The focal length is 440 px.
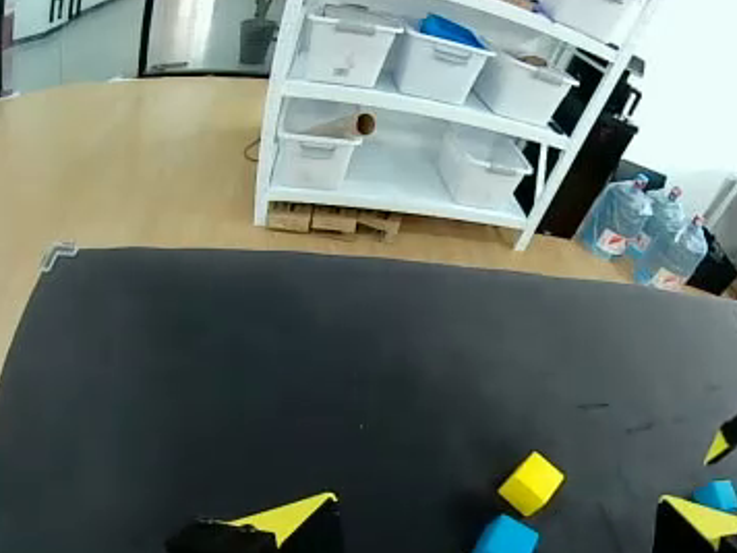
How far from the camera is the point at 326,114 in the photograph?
155.4 cm

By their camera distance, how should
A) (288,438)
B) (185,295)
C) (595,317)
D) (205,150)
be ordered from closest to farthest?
(288,438) → (185,295) → (595,317) → (205,150)

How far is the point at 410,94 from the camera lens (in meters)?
1.399

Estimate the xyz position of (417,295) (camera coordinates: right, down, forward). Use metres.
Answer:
(0.047, 0.018, 0.419)

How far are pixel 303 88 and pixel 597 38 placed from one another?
3.263ft

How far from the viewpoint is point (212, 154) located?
2.027 metres

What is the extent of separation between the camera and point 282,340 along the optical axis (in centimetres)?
35.1

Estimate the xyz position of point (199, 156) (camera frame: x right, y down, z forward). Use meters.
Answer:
(-0.861, -0.599, 2.001)

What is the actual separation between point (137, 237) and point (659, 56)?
8.078 feet

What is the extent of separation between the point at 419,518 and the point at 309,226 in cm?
150.1

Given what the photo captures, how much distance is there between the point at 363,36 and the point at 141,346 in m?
1.221

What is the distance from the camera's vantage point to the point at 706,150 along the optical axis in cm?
195.5

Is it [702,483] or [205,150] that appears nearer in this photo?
[702,483]

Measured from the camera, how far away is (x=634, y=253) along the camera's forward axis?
6.535ft

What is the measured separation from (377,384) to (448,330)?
0.095 metres

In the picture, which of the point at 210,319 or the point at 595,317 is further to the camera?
the point at 595,317

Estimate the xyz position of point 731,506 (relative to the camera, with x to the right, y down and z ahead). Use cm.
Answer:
(31.1, 20.1, 24.4)

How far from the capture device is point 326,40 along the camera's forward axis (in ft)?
4.043

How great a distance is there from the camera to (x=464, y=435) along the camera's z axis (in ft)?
1.020

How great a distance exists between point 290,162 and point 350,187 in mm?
258

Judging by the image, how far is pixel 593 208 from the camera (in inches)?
78.72

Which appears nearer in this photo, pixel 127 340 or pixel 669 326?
pixel 127 340

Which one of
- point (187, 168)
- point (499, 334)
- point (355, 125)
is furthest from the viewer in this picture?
point (187, 168)
